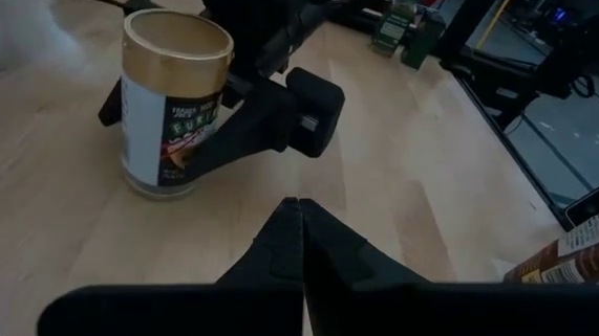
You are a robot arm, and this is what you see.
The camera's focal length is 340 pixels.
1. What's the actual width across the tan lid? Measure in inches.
2.2 in
